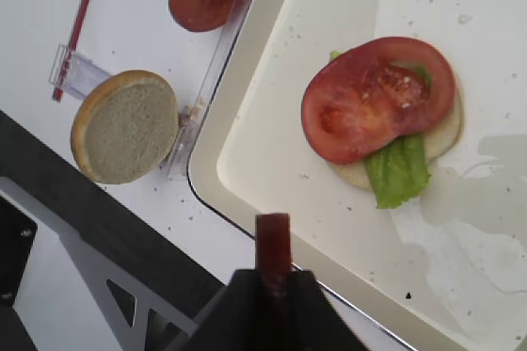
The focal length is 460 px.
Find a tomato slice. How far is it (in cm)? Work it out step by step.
Pixel: (363, 102)
Edges: (303, 127), (448, 63)
Size in pixels = √((448 - 303)² + (127 - 63)²) = 158 px
Actual size ≈ 9.1 cm
Distance = focal length × actual size / size in pixels = 460 × 9.1 / 158 = 26.5 cm
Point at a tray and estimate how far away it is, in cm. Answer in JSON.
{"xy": [462, 271], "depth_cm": 27.8}
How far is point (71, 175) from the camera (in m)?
1.426
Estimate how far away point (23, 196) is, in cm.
44.5
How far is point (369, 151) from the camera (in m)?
0.272
